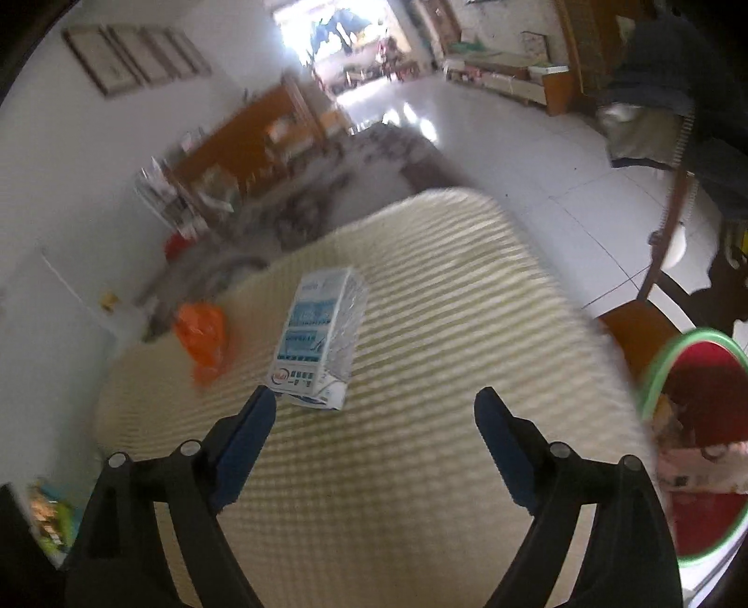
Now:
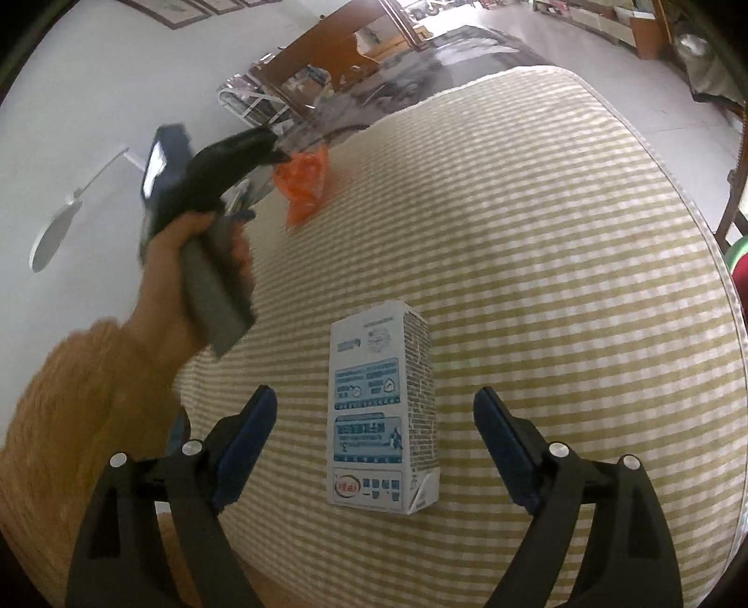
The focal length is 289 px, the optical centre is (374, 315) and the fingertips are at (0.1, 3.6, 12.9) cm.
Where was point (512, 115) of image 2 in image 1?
[415, 275]
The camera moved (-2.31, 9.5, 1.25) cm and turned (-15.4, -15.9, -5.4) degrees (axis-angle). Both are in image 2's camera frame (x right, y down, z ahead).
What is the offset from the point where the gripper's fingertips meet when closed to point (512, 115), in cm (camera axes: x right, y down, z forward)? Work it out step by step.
Match in image 1: (415, 275)
Lens distortion: too large to triangulate
Depth ≈ 19.7 cm
Right of the camera ≈ 12.8 cm
Down from the camera ≈ -18.5 cm
Offset = (right, down, depth) − fingertips = (12.8, -18.5, 19.7) − (0.1, 3.6, 12.9) = (12.7, -22.1, 6.8) cm
Between the fingers? no
